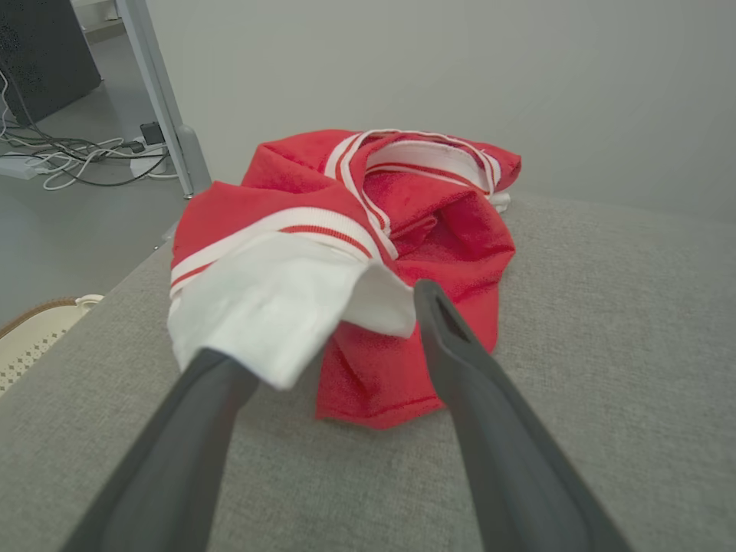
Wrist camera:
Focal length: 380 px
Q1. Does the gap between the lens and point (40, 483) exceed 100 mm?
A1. Yes

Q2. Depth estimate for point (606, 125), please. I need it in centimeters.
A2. Approx. 48.4 cm

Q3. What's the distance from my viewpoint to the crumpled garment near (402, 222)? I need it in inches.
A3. Approx. 8.0 in

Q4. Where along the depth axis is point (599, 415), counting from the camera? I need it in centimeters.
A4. Approx. 16.0 cm

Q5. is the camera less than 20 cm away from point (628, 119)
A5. No

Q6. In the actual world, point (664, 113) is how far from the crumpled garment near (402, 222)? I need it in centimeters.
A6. Approx. 46.2 cm

